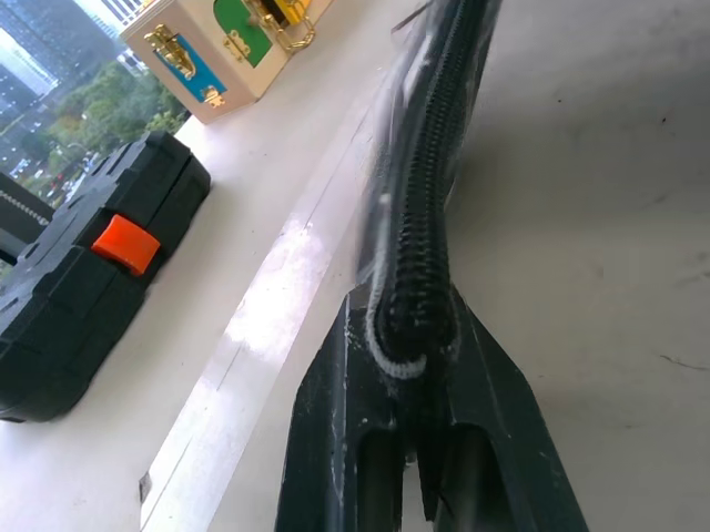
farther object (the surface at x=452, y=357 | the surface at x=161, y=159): The surface at x=161, y=159
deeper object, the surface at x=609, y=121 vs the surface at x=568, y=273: The surface at x=609, y=121
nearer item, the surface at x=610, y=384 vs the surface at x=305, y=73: The surface at x=610, y=384
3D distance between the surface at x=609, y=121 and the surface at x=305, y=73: 0.290m
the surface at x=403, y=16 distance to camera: 0.358m
